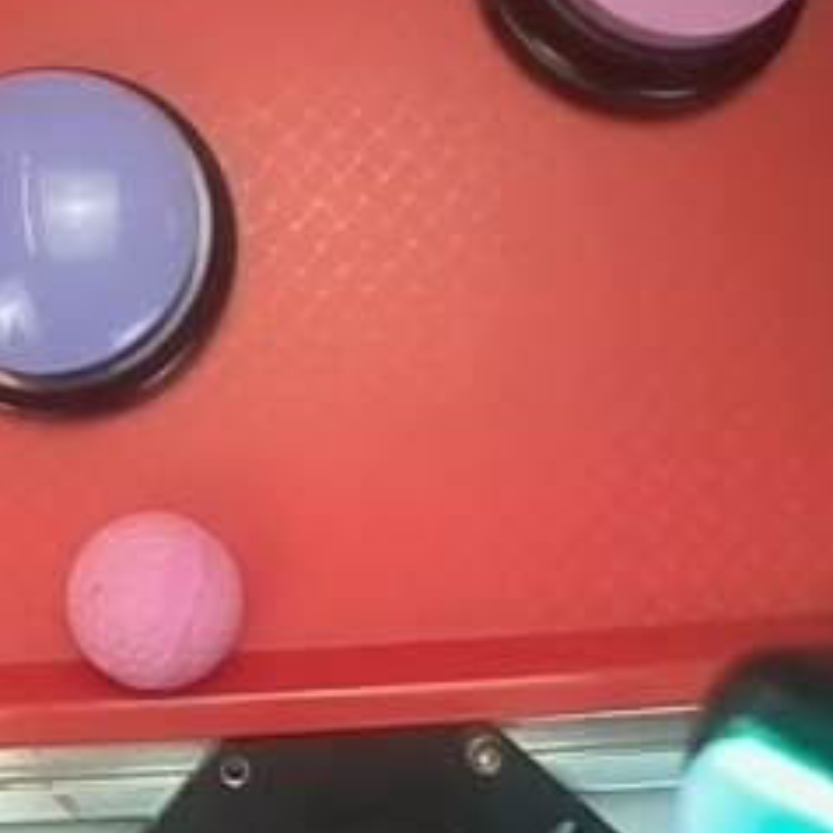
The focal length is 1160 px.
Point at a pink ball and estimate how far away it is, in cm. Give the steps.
Position in the image: (155, 600)
Endpoints: (155, 512), (155, 691)
Size in the image = 691 − 512 = 179 px
True size ≈ 4.0 cm
Depth = focal length × true size / size in the image = 1160 × 4.0 / 179 = 25.9 cm
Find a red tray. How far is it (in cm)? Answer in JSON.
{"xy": [334, 439], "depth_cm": 29.1}
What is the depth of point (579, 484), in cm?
29.2
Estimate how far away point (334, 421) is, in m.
0.291
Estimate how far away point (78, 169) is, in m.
0.259
